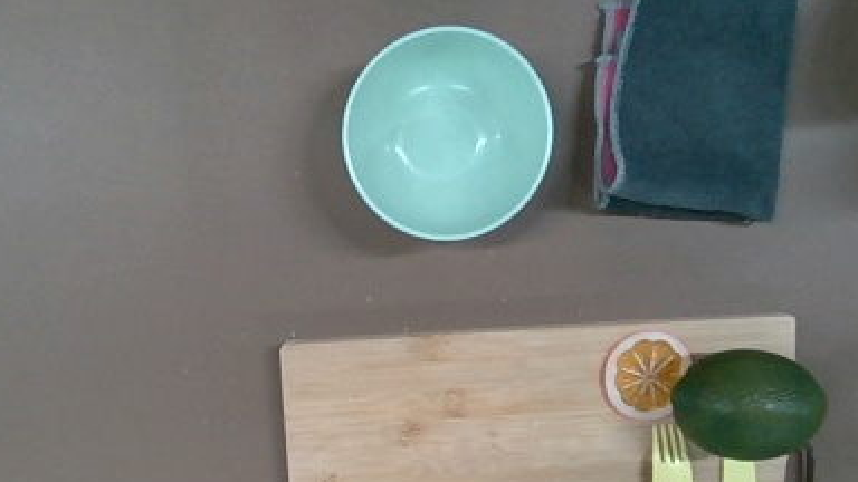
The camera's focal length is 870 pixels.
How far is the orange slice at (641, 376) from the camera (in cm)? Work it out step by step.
True size ~ 5.7 cm
Opposite edges: (627, 417), (658, 333)
Size in pixels = sqrt((658 - 627)**2 + (417 - 333)**2) = 90 px
Depth = focal length * true size / size in pixels = 870 * 5.7 / 90 = 55.1 cm
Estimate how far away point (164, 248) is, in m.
0.559
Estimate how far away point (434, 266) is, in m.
0.557
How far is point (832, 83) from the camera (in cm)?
53.5
